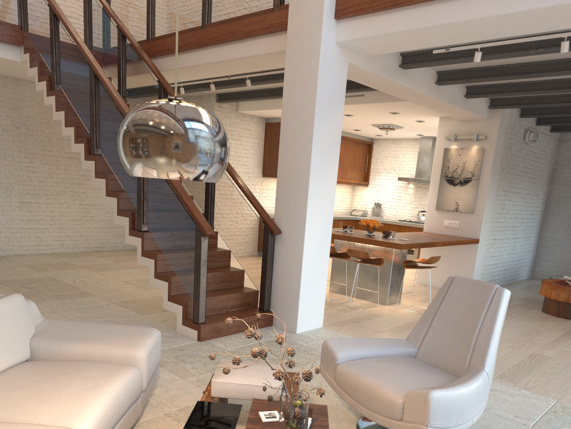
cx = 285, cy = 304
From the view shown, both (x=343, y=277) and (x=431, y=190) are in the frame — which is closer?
(x=343, y=277)

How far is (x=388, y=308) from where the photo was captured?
665 centimetres

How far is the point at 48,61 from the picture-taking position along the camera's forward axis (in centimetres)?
615

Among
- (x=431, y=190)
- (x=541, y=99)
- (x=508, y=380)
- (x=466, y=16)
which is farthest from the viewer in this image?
(x=431, y=190)

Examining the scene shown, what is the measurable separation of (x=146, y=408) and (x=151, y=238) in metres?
2.42

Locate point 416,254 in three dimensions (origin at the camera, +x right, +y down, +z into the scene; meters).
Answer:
(2.96, -1.13, 10.96)

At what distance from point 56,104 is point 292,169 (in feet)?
11.0

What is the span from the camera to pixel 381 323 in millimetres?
5841

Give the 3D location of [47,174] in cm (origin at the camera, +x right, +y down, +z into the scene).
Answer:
(-416, -229, 849)

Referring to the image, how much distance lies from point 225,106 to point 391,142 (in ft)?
14.8

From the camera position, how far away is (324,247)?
17.0 ft

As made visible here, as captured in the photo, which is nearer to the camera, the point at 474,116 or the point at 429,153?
the point at 474,116

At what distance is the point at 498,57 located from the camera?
15.8 feet

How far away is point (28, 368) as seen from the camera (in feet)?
8.82

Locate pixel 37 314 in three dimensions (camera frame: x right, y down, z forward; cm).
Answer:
(-163, 6, 320)

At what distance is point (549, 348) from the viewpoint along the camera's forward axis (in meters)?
5.33

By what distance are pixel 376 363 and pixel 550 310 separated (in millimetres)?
5000

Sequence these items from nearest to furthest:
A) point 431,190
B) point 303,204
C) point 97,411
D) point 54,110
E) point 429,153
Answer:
point 97,411 < point 303,204 < point 54,110 < point 431,190 < point 429,153

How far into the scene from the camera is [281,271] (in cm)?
519

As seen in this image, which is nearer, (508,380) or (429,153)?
(508,380)

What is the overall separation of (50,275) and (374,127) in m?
6.81

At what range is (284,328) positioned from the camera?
17.3ft

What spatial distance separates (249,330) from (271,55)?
4228mm
